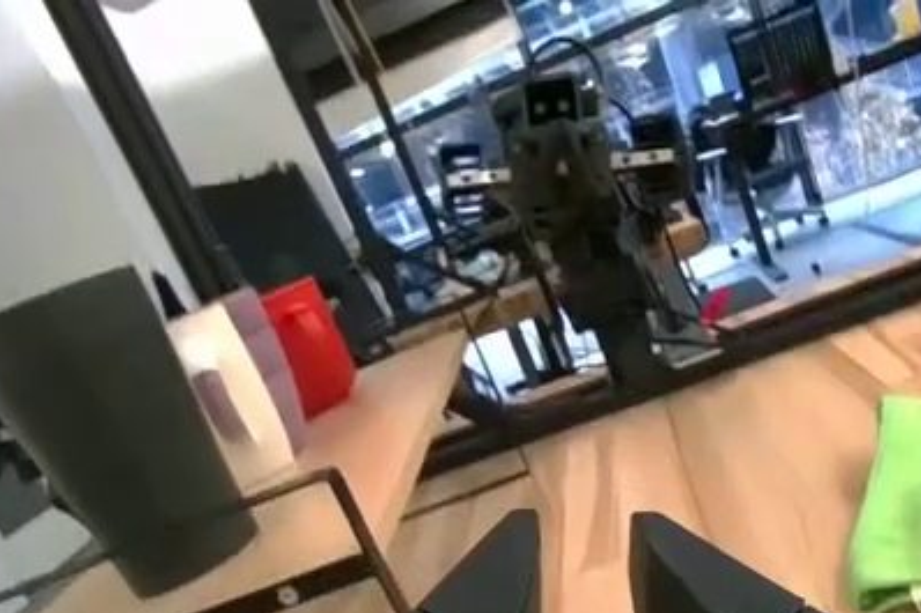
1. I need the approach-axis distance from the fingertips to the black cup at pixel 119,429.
6.9in.
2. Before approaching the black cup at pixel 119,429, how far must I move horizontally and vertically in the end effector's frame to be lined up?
Left by 6.8in and down by 2.0in.
